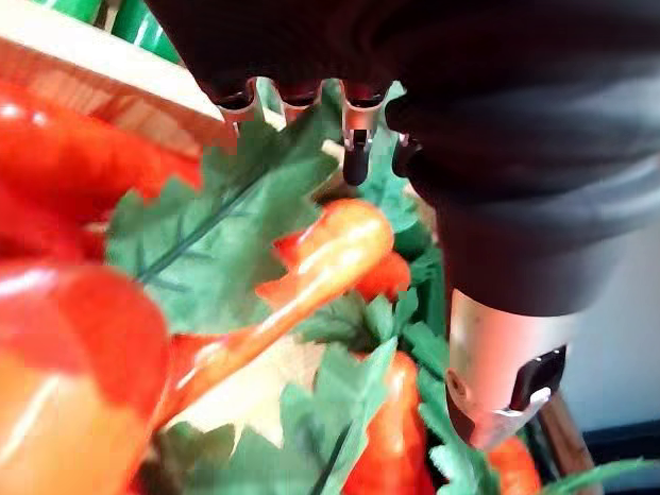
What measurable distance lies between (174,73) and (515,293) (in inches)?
4.78

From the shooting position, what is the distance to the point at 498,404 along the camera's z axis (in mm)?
77

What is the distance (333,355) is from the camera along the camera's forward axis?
99mm

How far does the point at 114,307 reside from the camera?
5.6 cm

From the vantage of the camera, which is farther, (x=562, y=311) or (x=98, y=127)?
(x=98, y=127)

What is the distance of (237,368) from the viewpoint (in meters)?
0.107

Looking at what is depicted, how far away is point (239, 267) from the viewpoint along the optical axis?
0.086 metres

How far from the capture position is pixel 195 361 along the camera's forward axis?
95 mm

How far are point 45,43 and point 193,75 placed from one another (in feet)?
0.150

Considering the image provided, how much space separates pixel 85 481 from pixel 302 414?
0.198 feet

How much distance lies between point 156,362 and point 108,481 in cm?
1.9

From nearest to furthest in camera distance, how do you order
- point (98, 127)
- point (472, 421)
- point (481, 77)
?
1. point (481, 77)
2. point (472, 421)
3. point (98, 127)

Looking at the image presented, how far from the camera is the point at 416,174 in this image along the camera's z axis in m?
0.064

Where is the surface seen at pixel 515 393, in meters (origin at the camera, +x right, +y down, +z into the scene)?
(0.044, 0.035, 0.075)

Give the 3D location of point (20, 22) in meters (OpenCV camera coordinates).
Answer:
(-0.079, -0.058, 0.085)

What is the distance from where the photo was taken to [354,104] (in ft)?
0.399

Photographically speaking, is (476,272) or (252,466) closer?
(476,272)

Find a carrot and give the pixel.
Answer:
(337,249)
